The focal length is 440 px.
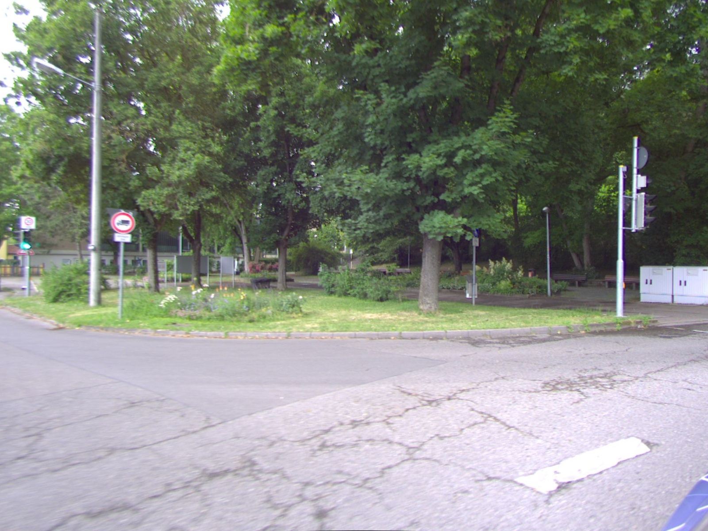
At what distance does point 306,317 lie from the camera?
42.7 feet

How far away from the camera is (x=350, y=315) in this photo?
43.2ft

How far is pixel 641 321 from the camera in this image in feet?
35.8

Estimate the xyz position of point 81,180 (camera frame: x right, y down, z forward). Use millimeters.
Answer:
(-14759, -4452, 24074)

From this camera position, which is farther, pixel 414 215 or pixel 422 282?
pixel 422 282

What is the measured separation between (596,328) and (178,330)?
32.7 feet

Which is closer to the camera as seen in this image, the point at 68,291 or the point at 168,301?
the point at 168,301

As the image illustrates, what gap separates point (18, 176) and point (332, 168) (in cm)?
1535

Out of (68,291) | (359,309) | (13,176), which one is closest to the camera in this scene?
(359,309)

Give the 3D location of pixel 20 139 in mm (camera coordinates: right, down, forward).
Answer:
(-14607, -5328, 19507)

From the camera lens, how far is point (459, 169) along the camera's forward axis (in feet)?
36.9

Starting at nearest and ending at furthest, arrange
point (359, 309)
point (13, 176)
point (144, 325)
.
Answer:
point (144, 325)
point (359, 309)
point (13, 176)

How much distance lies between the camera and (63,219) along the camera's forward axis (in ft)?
129

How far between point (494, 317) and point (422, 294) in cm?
252

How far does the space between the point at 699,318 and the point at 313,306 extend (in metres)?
11.7

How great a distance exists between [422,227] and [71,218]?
131 ft

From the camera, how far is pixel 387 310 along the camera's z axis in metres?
14.0

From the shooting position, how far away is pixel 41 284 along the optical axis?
19465 mm

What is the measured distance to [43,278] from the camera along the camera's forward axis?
18.5m

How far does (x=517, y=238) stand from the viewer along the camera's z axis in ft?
120

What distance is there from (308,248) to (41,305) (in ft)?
103

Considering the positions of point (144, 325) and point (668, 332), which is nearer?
point (668, 332)

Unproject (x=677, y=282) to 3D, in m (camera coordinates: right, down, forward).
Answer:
(12.69, 0.64, 16.96)
